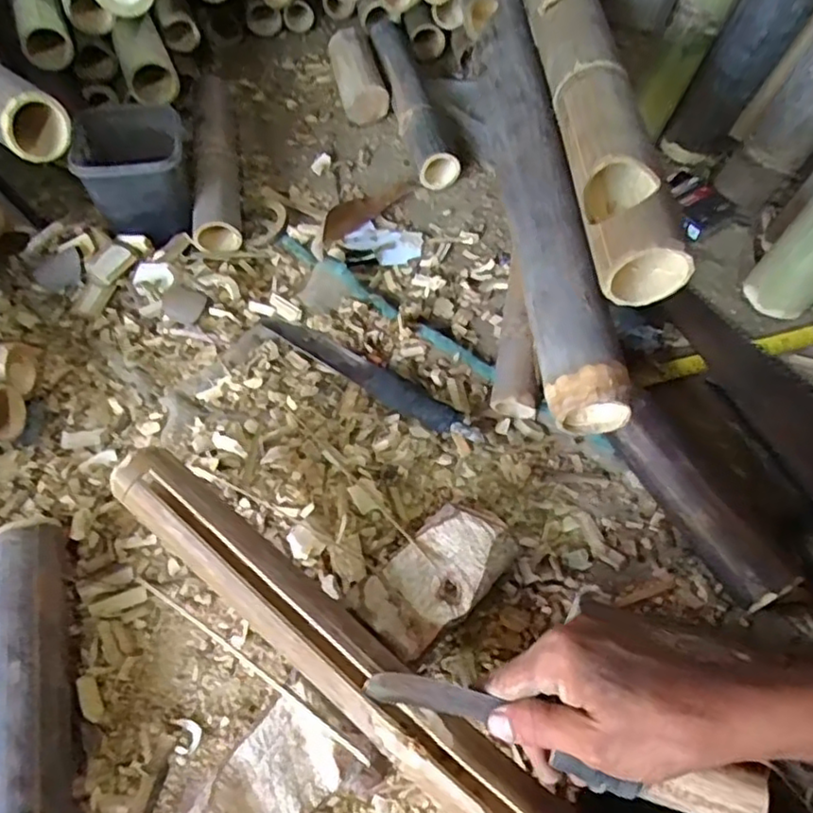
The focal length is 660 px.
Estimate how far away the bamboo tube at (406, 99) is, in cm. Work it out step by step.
Opposite edges: (370, 14), (447, 188)
True size ~ 25.7 cm
Size in pixels = sqrt((447 - 370)**2 + (188 - 14)**2) = 190 px
Depth = focal length * true size / size in pixels = 660 * 25.7 / 190 = 89.3 cm
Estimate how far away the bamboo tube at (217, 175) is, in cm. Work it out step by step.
Opposite edges: (216, 75), (216, 255)
True size ~ 22.9 cm
Size in pixels = 255 - 75 = 180 px
Depth = focal length * true size / size in pixels = 660 * 22.9 / 180 = 84.0 cm
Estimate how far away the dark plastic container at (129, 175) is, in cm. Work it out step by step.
Opposite edges: (156, 106), (156, 245)
True size ~ 16.2 cm
Size in pixels = 245 - 106 = 139 px
Depth = focal length * true size / size in pixels = 660 * 16.2 / 139 = 76.9 cm
